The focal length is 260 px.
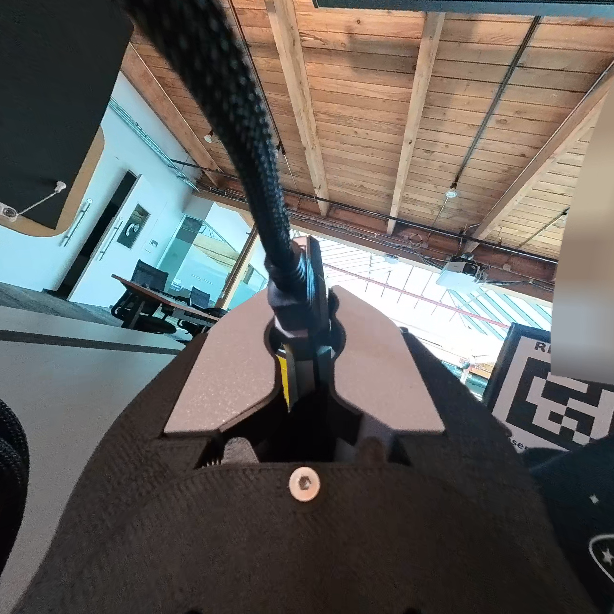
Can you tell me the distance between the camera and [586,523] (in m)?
0.197

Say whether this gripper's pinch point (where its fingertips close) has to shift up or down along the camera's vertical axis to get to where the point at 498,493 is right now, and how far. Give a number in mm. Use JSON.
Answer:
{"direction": "down", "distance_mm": 47}

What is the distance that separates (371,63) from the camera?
2.372m

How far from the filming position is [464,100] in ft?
7.646

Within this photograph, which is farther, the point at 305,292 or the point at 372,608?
the point at 305,292

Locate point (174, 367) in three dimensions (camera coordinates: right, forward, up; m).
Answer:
(-0.041, 0.080, -0.019)

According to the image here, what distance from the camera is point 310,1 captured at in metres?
2.131

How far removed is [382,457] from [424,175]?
398.0 centimetres

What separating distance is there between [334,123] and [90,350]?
3647mm

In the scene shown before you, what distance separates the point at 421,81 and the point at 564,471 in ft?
9.171

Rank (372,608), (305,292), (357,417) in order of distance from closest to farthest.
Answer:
1. (372,608)
2. (357,417)
3. (305,292)

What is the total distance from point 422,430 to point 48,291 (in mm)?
5671

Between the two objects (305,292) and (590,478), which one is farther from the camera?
(590,478)

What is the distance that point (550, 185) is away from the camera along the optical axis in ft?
9.019

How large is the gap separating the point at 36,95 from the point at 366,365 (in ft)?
1.915

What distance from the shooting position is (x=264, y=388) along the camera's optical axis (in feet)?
0.239

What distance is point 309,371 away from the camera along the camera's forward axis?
0.108m

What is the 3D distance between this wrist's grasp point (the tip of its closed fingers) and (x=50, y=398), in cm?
31.7

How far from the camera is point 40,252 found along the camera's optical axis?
3.728m

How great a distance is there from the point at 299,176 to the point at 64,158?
14.807ft

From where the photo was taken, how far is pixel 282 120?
343.6 centimetres

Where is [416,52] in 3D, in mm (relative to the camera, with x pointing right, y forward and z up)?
(911, 2149, 2125)

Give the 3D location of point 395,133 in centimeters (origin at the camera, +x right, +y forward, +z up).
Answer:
(101.0, 294.3, 197.8)

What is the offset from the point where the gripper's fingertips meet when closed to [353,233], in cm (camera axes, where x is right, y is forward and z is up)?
(85.9, 457.7, 133.5)

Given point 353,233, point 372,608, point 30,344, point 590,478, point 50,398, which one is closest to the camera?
point 372,608

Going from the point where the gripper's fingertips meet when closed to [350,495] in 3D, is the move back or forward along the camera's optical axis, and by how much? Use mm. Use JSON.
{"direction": "back", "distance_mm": 96}

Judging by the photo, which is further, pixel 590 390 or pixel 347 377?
pixel 590 390
